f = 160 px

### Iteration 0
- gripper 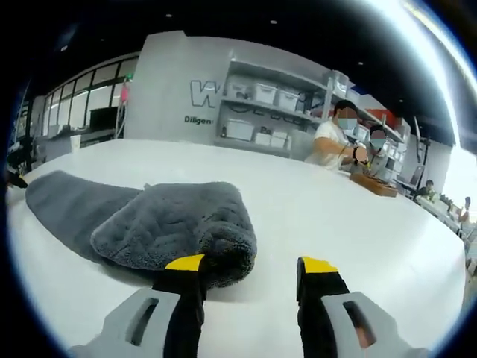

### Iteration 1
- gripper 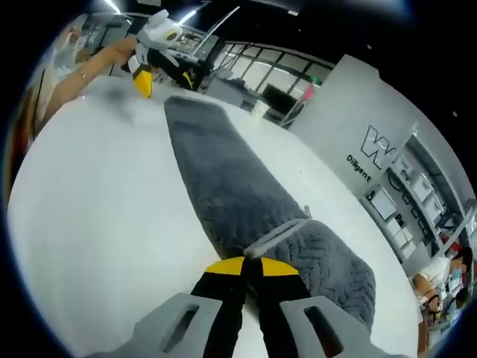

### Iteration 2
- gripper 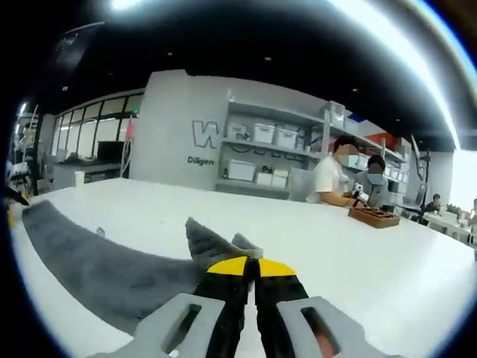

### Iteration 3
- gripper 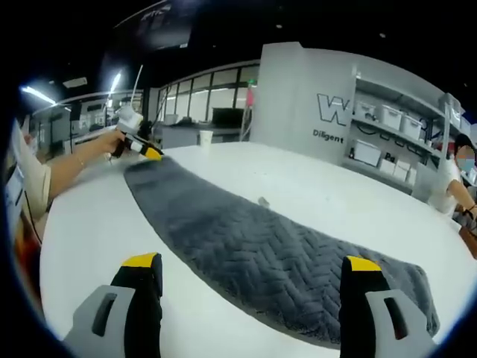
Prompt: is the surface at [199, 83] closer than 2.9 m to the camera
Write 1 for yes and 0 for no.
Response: 0

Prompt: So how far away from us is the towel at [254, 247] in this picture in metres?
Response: approximately 0.19 m

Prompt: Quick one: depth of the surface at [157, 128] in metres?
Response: approximately 2.98 m

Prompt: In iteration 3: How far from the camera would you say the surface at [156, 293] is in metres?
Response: approximately 0.06 m

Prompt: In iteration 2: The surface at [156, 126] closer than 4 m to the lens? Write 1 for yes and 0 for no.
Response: 1

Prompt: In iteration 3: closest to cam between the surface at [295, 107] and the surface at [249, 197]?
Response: the surface at [249, 197]

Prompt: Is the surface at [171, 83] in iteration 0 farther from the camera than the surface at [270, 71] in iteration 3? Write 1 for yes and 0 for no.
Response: 0

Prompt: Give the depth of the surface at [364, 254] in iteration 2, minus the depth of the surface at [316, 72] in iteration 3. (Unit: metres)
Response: -1.61 m

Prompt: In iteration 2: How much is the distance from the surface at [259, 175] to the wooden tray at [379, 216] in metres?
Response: approximately 1.85 m

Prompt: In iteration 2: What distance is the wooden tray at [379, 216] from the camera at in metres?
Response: approximately 0.64 m

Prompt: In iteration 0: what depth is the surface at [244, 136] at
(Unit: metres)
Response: approximately 2.25 m

